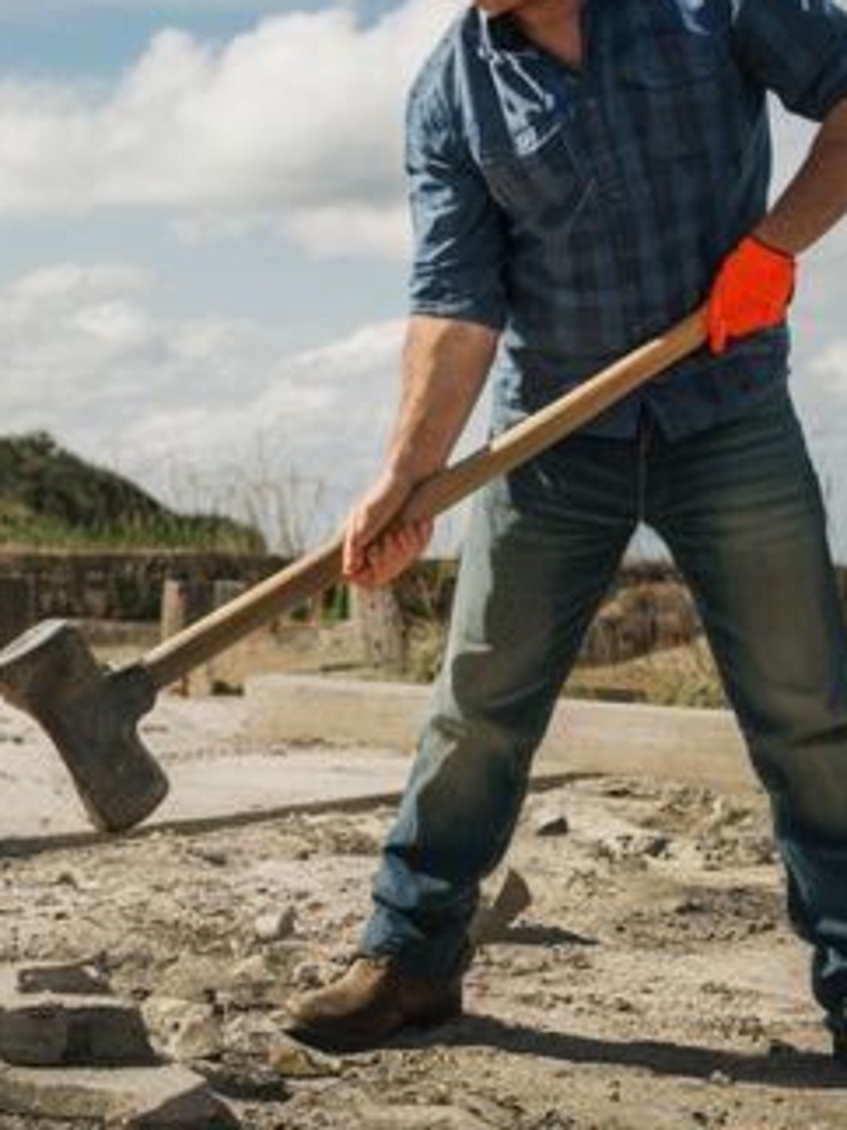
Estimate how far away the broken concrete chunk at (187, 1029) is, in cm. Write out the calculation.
Edge pixels: (145, 1022), (223, 1022)
Actual span ~ 13.4 cm
Apparent span = 223 - 145 = 78 px
Focal length ~ 2120 px
Distance from the camera = focal length * actual span / apparent span = 2120 * 13.4 / 78 = 364.2 cm
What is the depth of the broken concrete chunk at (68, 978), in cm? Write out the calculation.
Edge pixels: (16, 978), (104, 978)
Actual span ~ 14.6 cm
Apparent span = 104 - 16 = 88 px
Distance from the camera = focal length * actual span / apparent span = 2120 * 14.6 / 88 = 351.7 cm
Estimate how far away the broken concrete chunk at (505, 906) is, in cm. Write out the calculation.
Edge pixels: (525, 877), (471, 935)
Actual span ~ 17.2 cm
Apparent span = sqrt((525 - 471)**2 + (935 - 877)**2) = 79 px
Distance from the camera = focal length * actual span / apparent span = 2120 * 17.2 / 79 = 461.6 cm
